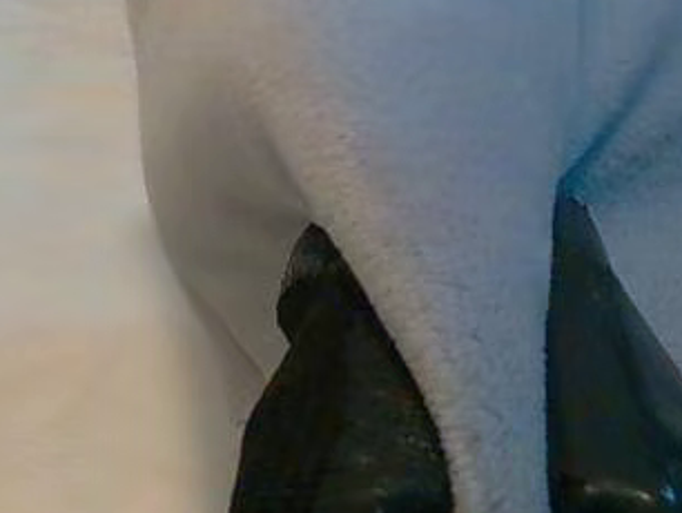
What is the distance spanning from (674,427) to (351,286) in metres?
0.025

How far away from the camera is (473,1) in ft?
0.261

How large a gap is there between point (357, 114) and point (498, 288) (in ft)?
0.054

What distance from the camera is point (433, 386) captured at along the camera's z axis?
0.062 meters

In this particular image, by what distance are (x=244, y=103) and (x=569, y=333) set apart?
1.49 inches

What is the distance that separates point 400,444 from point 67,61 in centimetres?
57.6

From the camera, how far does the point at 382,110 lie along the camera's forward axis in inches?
2.62

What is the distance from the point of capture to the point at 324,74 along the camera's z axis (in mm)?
71

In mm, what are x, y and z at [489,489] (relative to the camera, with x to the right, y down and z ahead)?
(10, 15, 60)

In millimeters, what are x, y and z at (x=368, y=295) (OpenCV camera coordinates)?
(2, 3, 68)

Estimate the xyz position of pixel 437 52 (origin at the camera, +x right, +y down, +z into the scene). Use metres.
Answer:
(0.008, -0.016, 0.072)

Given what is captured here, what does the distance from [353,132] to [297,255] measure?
1.3cm

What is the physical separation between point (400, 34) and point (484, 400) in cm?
3.0

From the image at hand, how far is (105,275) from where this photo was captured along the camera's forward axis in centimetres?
43.7

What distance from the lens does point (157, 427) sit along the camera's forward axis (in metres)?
0.372

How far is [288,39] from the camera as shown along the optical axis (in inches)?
3.01

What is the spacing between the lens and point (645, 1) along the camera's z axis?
0.330ft

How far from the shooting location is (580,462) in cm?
5.9
